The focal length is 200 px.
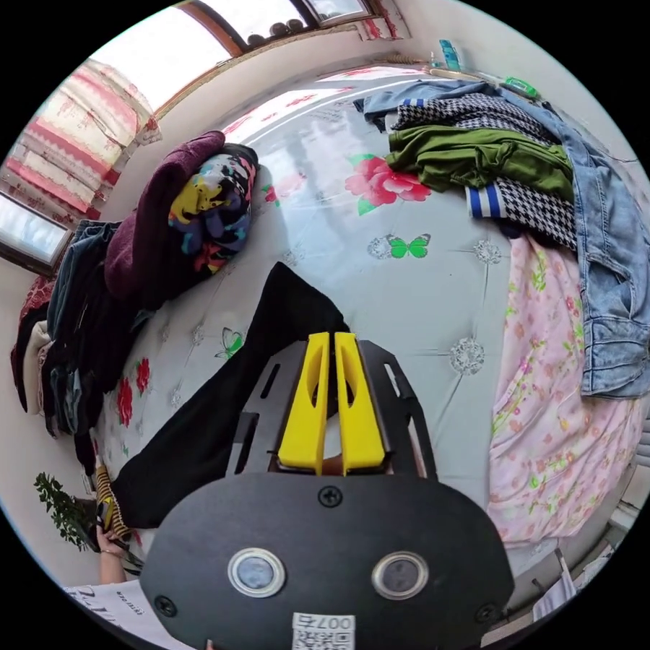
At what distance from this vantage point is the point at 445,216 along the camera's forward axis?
21.9 cm

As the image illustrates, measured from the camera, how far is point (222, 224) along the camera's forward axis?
252 mm

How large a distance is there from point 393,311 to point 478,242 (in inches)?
5.76

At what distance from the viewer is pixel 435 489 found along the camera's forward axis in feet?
0.13

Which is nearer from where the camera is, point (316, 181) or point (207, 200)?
point (207, 200)

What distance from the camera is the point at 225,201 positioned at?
0.758 ft

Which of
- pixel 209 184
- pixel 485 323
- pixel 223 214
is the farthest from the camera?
pixel 223 214

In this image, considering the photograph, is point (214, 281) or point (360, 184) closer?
point (360, 184)

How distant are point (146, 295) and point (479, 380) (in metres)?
0.53

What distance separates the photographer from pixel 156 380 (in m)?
0.33

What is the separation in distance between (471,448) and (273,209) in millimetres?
443

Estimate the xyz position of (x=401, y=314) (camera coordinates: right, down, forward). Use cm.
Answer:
(8.2, -1.2, 20.5)

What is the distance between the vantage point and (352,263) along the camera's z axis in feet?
0.79

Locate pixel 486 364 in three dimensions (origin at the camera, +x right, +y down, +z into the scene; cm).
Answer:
(16.2, 3.7, 16.2)

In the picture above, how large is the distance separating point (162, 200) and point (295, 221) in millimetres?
203

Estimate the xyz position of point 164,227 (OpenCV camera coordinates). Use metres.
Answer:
(-0.238, -0.149, 0.225)

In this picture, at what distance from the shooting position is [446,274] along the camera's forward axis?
20.0cm

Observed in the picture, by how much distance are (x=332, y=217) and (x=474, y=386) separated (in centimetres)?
27.9

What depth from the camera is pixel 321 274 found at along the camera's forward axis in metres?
0.25

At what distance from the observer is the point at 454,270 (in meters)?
0.20

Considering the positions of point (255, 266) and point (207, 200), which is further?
point (255, 266)

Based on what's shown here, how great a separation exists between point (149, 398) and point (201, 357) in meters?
0.22

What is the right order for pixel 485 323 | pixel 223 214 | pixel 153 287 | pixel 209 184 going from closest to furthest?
1. pixel 485 323
2. pixel 209 184
3. pixel 223 214
4. pixel 153 287
